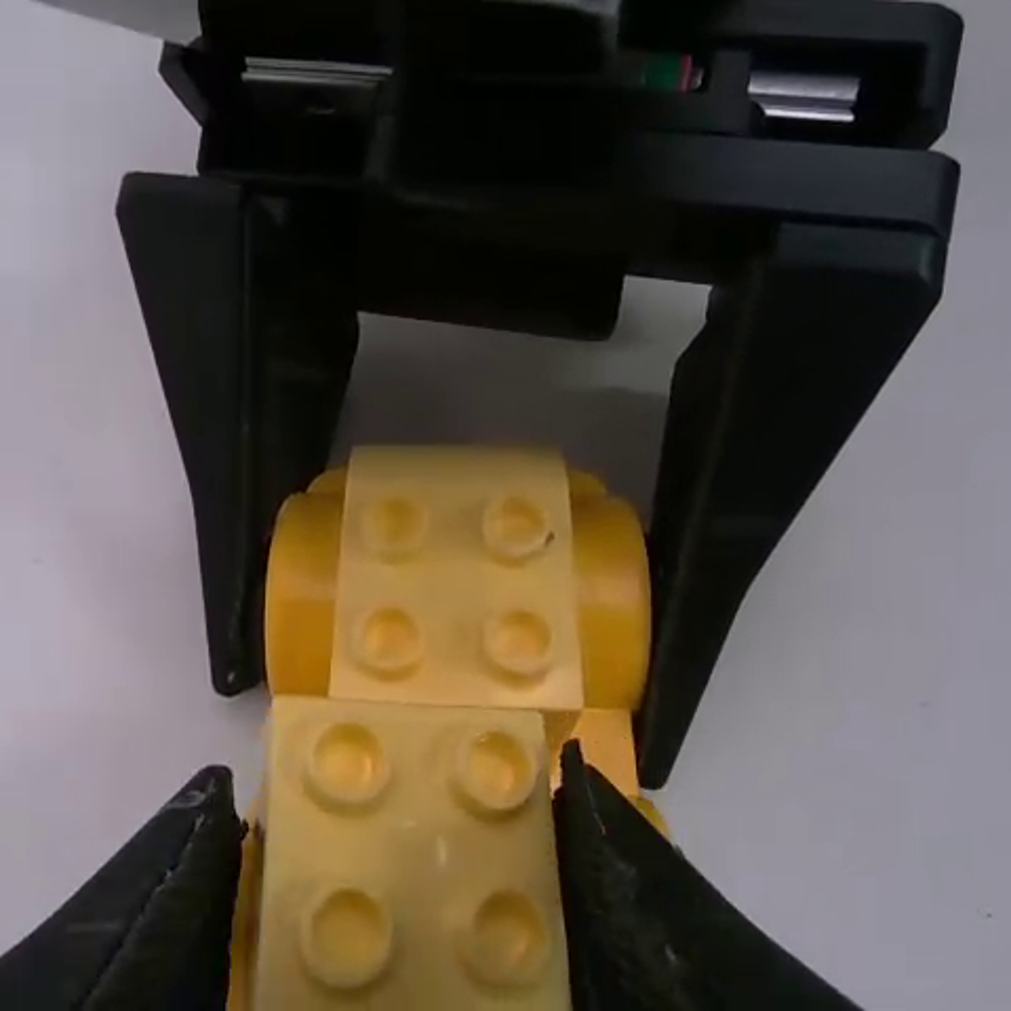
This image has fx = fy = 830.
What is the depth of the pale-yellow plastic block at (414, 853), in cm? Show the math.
True span ≈ 3.1 cm
Opposite edges: (264, 853), (554, 853)
Span in the image = 554 − 264 = 290 px
Depth = focal length × true span ÷ span in the image = 830 × 3.1 ÷ 290 = 8.9 cm
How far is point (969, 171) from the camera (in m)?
0.200
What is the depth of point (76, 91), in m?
0.239
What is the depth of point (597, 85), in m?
0.097
